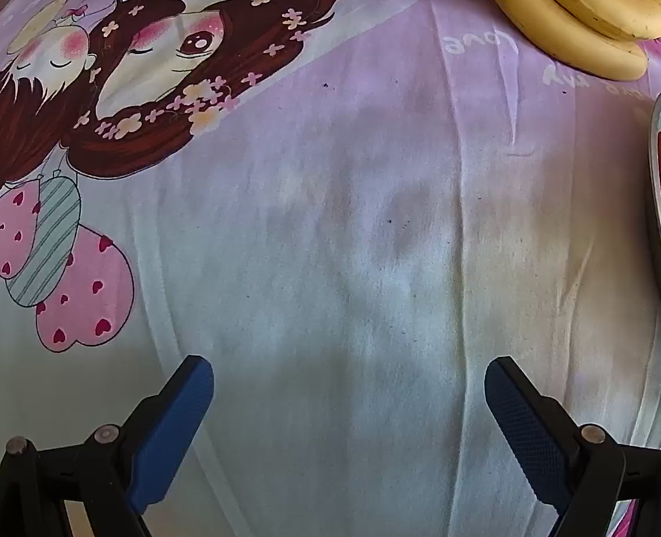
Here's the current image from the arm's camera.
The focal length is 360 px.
[INFO] viewer distance to the point at x=140, y=152: 15.7 centimeters
[INFO] viewer distance to the point at x=552, y=485: 5.9 centimeters
[INFO] viewer distance to the point at x=449, y=242: 14.8 centimeters
